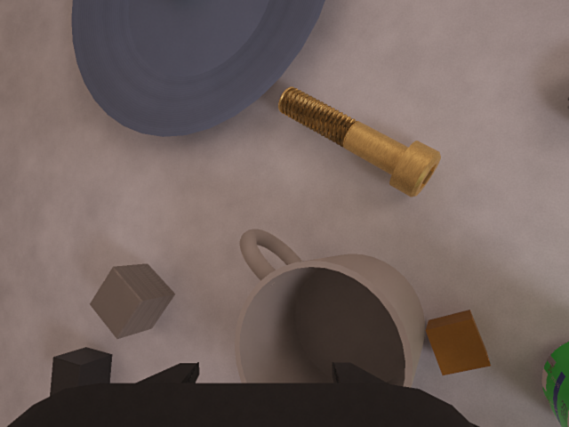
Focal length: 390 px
* **the block @ x=457, y=342 → the point at x=372, y=338 length:** 6 cm
* **the bolt @ x=364, y=141 observed depth:** 24 cm
* **est. distance the mug @ x=325, y=318 to the bolt @ x=364, y=141:** 12 cm
* **the block @ x=457, y=342 vs the mug @ x=325, y=318 nearer camera:** the block
* **sensor-to-point at x=372, y=338 distance:** 25 cm
* **Euclidean the point at x=317, y=311–the point at x=407, y=108:** 15 cm
* **the point at x=407, y=108 depth from viewpoint:** 25 cm
